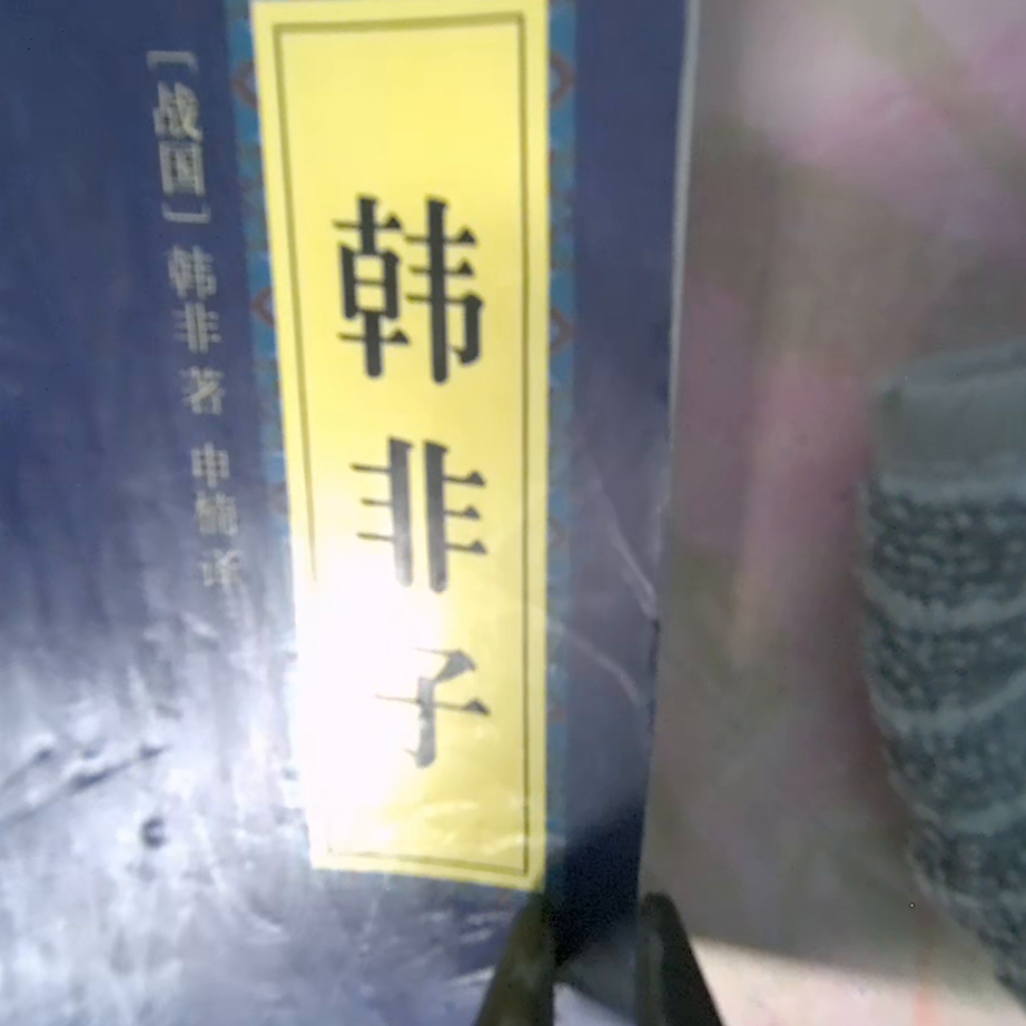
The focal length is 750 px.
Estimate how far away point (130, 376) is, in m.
0.078
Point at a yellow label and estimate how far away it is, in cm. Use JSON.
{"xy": [400, 81], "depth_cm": 7.0}
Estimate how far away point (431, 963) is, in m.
0.097
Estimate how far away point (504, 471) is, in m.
0.081
